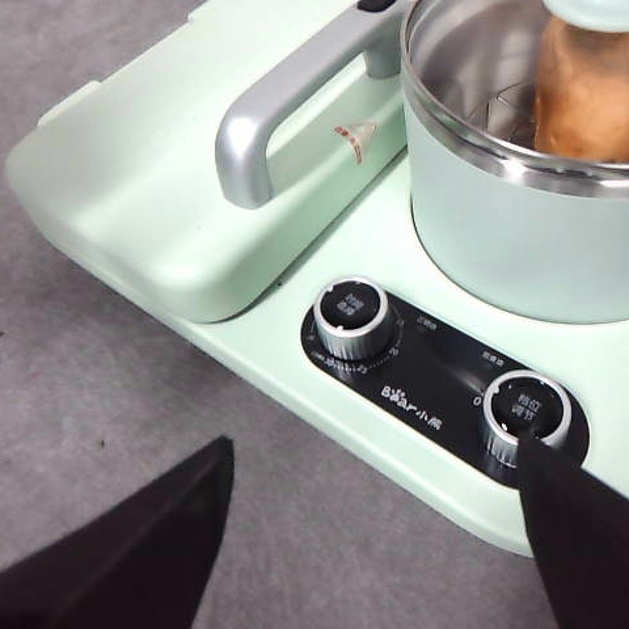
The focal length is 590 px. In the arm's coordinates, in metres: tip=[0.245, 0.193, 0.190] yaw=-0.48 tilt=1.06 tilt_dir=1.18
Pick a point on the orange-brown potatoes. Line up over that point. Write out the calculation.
Orange-brown potatoes: at (598, 85)
Where the gripper would land: (430, 627)
Error right in the image ≈ 0.084 m
Error up in the image ≈ 0.163 m
Image right, in the arm's axes = (cos(yaw), sin(yaw)) = (cos(-0.48), sin(-0.48)) = (0.887, -0.462)
Image up, in the arm's axes = (-sin(yaw), cos(yaw)) = (0.462, 0.887)
Move = error right * image right + error up * image up = 0.084 * (0.887, -0.462) + 0.163 * (0.462, 0.887) = (0.150, 0.106) m
Target = tip + move = (0.245, 0.193) + (0.150, 0.106) = (0.395, 0.299) m
Length of the move = sqrt(0.150^2 + 0.106^2) = 0.184 m
Lined up before moving (within 0.02 m)? 0.184 >= 0.02, so no
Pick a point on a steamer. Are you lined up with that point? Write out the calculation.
Steamer: at (558, 250)
Where the gripper would land: (430, 627)
Error right in the image ≈ 0.062 m
Error up in the image ≈ 0.106 m
Image right, in the arm's axes = (cos(yaw), sin(yaw)) = (cos(-0.48), sin(-0.48)) = (0.887, -0.462)
Image up, in the arm's axes = (-sin(yaw), cos(yaw)) = (0.462, 0.887)
Move = error right * image right + error up * image up = 0.062 * (0.887, -0.462) + 0.106 * (0.462, 0.887) = (0.104, 0.065) m
Target = tip + move = (0.245, 0.193) + (0.104, 0.065) = (0.349, 0.258) m
Length of the move = sqrt(0.104^2 + 0.065^2) = 0.123 m
Lined up (within 0.02 m)? 0.123 >= 0.02, so no
